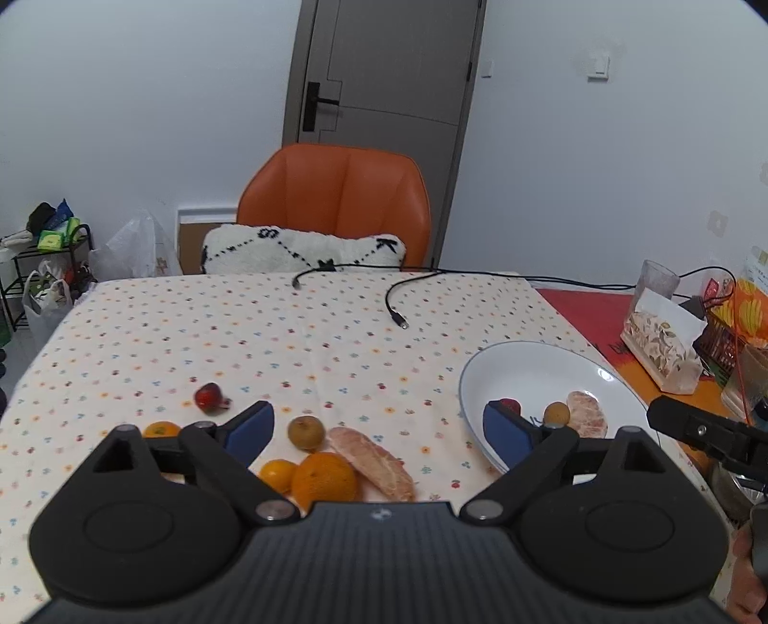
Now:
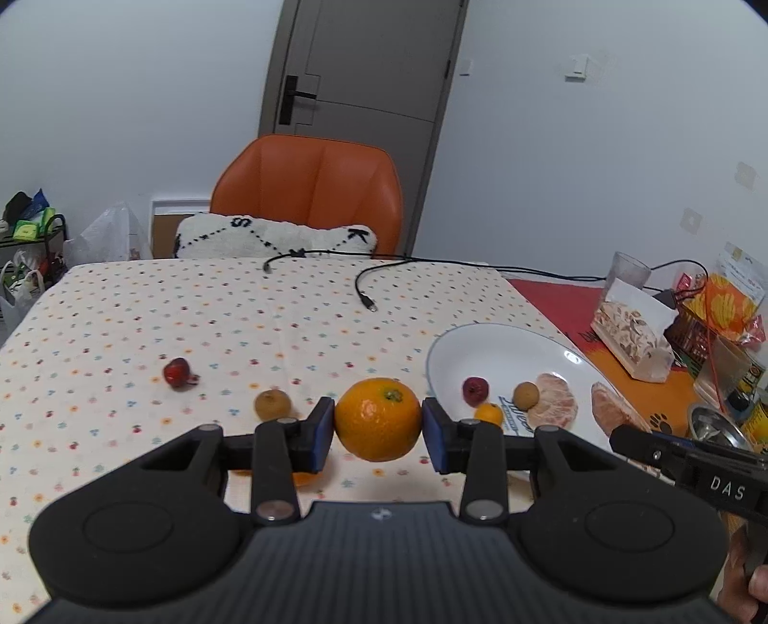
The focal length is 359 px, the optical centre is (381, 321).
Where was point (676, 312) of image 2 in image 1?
[704, 323]
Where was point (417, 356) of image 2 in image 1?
[449, 375]
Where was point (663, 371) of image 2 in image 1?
[691, 382]
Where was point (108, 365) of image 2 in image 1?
[137, 388]
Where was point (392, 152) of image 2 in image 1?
[417, 157]
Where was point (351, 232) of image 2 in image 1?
[379, 241]
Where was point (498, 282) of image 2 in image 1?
[528, 292]
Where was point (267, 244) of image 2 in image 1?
[295, 255]
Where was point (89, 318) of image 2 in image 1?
[117, 339]
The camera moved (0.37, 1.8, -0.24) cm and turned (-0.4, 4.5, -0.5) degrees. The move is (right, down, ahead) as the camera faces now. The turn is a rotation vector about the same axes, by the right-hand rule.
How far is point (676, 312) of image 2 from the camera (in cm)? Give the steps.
Match in image 1: (704, 323)
Lens distortion: too large to triangulate
Depth by eye ≈ 39.0 cm
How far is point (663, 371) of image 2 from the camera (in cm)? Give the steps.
Match in image 1: (691, 382)
Lens distortion: too large to triangulate
Depth by eye ≈ 40.8 cm
